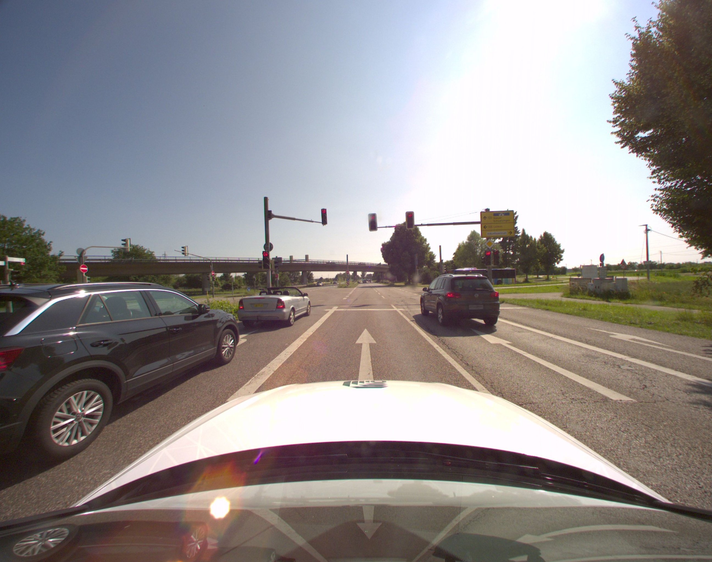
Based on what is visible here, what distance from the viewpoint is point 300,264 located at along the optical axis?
74663 millimetres

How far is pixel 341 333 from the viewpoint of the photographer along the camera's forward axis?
24.8 feet

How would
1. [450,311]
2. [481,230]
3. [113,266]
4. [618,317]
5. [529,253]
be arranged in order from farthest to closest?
[529,253], [113,266], [481,230], [618,317], [450,311]

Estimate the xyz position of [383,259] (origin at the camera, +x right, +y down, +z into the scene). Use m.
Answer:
(5.41, -4.66, 63.28)

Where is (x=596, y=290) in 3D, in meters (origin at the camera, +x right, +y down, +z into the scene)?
(16.14, 0.73, 18.28)

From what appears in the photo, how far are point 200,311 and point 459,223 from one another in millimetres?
19854

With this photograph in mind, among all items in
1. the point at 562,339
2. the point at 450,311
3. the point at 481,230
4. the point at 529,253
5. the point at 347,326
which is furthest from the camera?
the point at 529,253

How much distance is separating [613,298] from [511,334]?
14.8m

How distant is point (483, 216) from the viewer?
2032cm

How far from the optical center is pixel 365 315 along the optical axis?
35.8ft

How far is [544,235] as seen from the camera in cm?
7408

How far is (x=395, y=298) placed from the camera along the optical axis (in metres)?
20.9

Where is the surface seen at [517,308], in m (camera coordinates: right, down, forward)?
(7.61, 1.40, 12.91)

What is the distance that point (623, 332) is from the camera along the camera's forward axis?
7.18 meters

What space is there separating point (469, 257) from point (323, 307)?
154 ft

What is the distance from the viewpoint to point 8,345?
81.8 inches

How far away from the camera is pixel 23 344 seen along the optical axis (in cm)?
217

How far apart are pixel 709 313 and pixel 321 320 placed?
40.4 feet

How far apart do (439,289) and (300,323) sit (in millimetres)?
5017

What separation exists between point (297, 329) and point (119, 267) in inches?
2242

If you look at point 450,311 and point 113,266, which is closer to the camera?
point 450,311

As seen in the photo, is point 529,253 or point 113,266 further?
point 529,253

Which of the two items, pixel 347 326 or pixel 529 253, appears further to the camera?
pixel 529 253
